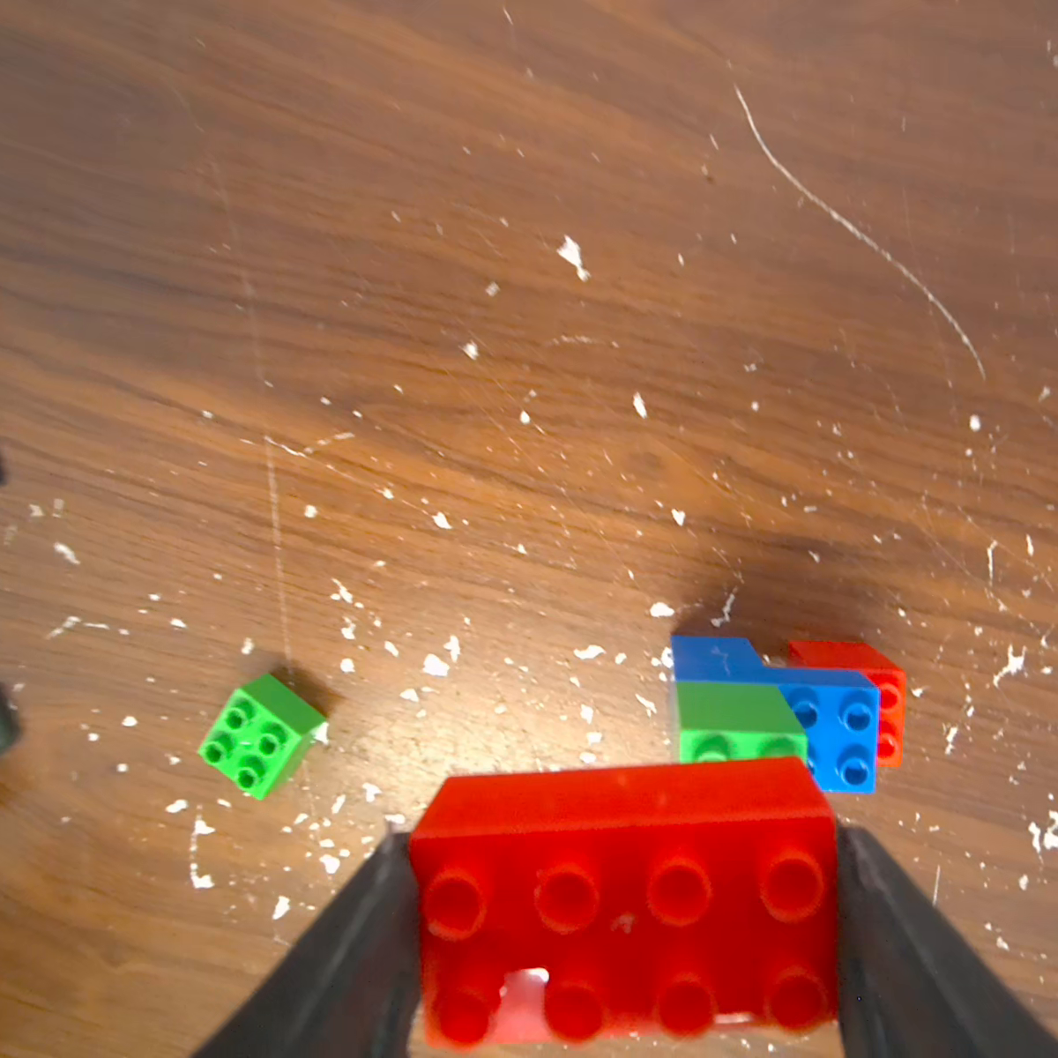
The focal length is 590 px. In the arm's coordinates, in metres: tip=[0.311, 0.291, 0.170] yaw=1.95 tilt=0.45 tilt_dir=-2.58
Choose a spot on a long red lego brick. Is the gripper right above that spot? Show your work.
Long red lego brick: pixel (625, 880)
Spot straight below the gripper: (613, 872)
Error right in the image ≈ 0.003 m
Error up in the image ≈ 0.007 m
Image right, in the arm's axes = (cos(yaw), sin(yaw)) = (cos(1.95), sin(1.95)) = (-0.370, 0.929)
Image up, in the arm's axes = (-sin(yaw), cos(yaw)) = (-0.929, -0.370)
Move = error right × image right + error up × image up = 0.003 × (-0.370, 0.929) + 0.007 × (-0.929, -0.370) = (-0.008, 0.000) m
Target = tip + move = (0.311, 0.291) + (-0.008, 0.000) = (0.303, 0.291) m
Distance to move = √((-0.008)² + 0.000²) = 0.008 m
Lined up (within 0.02 m)? 0.008 < 0.02, so yes
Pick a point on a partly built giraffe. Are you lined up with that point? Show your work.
Partly built giraffe: pixel (778, 714)
Spot straight below the gripper: (613, 872)
Error right in the image ≈ 0.038 m
Error up in the image ≈ 0.004 m
Image right, in the arm's axes = (cos(yaw), sin(yaw)) = (cos(1.95), sin(1.95)) = (-0.370, 0.929)
Image up, in the arm's axes = (-sin(yaw), cos(yaw)) = (-0.929, -0.370)
Move = error right × image right + error up × image up = 0.038 × (-0.370, 0.929) + 0.004 × (-0.929, -0.370) = (-0.018, 0.034) m
Target = tip + move = (0.311, 0.291) + (-0.018, 0.034) = (0.293, 0.325) m
Distance to move = √((-0.018)² + 0.034²) = 0.038 m
Lined up (within 0.02 m)? 0.038 ≥ 0.02, so no
